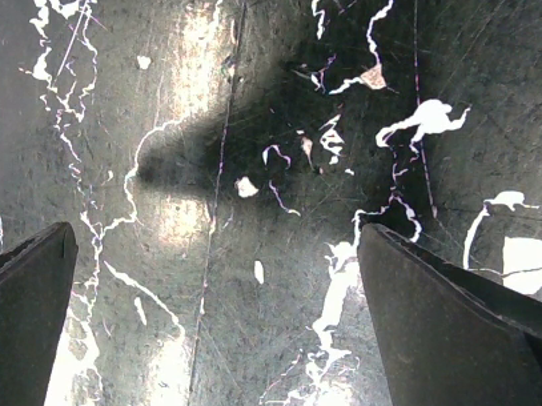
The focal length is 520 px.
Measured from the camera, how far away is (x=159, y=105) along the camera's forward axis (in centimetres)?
15.5

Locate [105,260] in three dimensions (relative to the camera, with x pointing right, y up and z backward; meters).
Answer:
(-0.059, -0.020, -0.182)

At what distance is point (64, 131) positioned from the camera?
166mm

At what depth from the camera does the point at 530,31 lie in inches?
4.98

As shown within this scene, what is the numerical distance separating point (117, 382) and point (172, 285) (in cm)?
5.5

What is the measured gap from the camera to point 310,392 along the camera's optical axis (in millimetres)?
183

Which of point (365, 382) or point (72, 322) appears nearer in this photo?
point (365, 382)

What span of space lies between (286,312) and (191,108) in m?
0.07

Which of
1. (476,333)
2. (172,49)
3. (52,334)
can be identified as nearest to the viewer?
(476,333)

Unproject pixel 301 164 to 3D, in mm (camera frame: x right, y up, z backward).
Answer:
(9, 11, -152)

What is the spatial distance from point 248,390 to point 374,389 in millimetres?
44

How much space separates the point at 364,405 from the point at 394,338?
0.06 meters

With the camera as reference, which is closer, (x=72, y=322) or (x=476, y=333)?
(x=476, y=333)

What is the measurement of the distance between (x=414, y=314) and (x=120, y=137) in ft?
0.33

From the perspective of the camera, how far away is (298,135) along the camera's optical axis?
149 mm

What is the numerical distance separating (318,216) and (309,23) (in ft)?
0.18

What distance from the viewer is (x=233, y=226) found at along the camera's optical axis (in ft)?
0.54

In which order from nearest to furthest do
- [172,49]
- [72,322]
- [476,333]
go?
1. [476,333]
2. [172,49]
3. [72,322]

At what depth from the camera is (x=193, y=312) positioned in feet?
0.60

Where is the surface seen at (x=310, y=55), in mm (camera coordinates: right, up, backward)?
(11, 40, -140)

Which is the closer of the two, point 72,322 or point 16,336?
point 16,336

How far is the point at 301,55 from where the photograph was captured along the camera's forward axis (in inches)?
5.52

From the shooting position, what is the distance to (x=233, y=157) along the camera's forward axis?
15.6 centimetres
